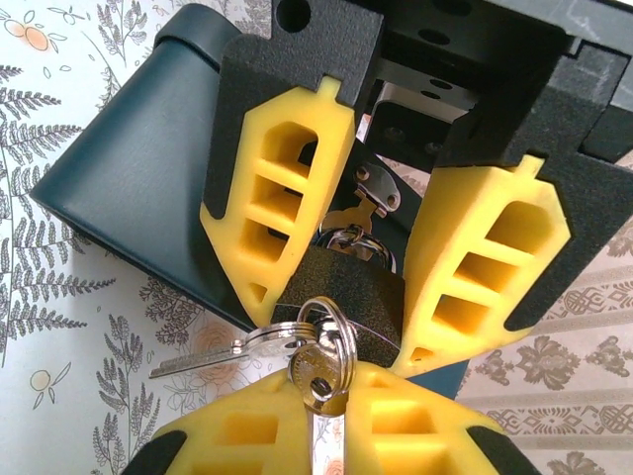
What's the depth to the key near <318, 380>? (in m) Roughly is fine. about 0.08 m
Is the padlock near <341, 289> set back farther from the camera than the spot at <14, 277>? no
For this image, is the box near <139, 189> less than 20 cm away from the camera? yes
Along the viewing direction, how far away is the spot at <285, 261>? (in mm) about 86 mm
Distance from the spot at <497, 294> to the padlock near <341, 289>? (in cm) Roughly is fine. about 3 cm
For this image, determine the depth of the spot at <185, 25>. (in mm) about 111 mm
